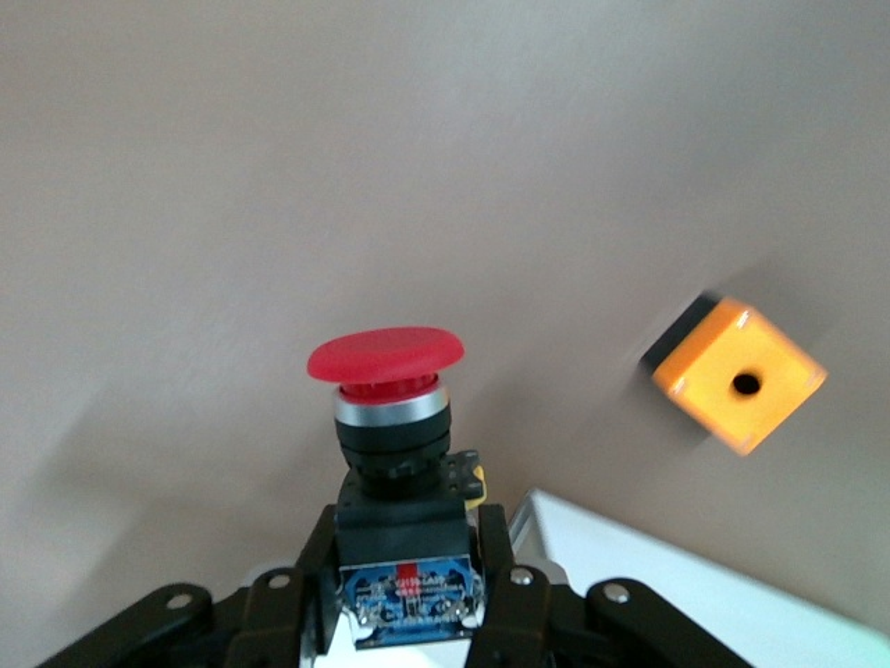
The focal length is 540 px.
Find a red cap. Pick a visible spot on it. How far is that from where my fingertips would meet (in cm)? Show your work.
Where the fingertips would meet: at (412, 532), depth ≈ 16.4 cm
Red cap: at (385, 355), depth ≈ 13.6 cm
Ahead = object depth - fingertip depth = 13.6 - 16.4 = -2.8 cm
Right of the fingertips ≈ -0.5 cm
Down from the fingertips ≈ -5.5 cm
Straight-line distance = √(ahead² + right² + down²) = √((-2.8)² + (-0.5)² + (-5.5)²) = 6.2 cm
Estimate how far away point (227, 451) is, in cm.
45.0
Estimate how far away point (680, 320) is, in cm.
40.9
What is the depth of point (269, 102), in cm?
37.4
